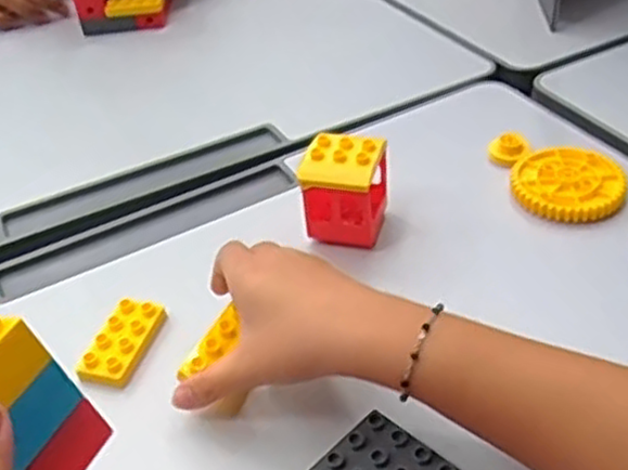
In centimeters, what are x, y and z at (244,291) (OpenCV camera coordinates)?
(-3.8, 3.1, 41.7)

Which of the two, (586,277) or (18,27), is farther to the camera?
(18,27)

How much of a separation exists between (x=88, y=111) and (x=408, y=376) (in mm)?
615

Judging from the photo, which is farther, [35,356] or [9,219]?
[9,219]

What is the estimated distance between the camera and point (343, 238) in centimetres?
53.9

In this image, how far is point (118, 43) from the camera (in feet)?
2.868

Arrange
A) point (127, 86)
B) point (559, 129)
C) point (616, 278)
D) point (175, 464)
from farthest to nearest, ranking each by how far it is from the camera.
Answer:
point (127, 86)
point (559, 129)
point (616, 278)
point (175, 464)

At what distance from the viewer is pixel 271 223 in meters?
0.580

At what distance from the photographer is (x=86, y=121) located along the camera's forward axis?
861 mm

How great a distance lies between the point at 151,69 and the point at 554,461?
0.689 metres

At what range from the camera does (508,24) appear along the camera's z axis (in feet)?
2.641

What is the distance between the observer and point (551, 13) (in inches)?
31.27

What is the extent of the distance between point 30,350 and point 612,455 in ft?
0.816

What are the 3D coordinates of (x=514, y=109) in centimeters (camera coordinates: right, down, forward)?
(17.6, -11.0, 67.1)

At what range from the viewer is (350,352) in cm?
37.7

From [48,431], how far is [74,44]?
2.213 ft

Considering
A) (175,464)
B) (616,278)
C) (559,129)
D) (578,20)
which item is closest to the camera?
(175,464)

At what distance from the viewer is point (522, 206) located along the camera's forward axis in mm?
561

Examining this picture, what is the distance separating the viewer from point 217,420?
17.29 inches

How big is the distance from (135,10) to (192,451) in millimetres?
573

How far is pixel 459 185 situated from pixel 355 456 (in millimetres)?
263

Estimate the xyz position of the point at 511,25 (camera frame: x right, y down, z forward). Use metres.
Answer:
(0.207, -0.220, 0.803)

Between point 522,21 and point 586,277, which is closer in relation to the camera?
point 586,277
